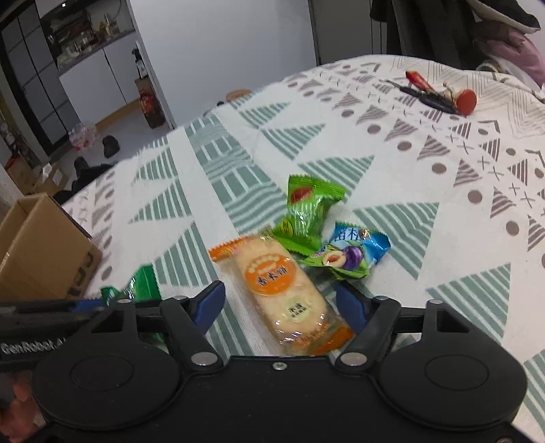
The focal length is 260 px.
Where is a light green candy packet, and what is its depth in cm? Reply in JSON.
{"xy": [307, 211], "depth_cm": 17.7}
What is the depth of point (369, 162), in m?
0.232
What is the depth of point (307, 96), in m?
0.343
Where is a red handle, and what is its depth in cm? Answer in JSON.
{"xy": [417, 80], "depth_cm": 32.2}
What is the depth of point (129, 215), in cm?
25.2
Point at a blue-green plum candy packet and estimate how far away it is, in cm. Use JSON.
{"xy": [347, 254], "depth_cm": 14.9}
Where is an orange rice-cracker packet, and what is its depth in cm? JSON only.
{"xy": [283, 290], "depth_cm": 12.4}
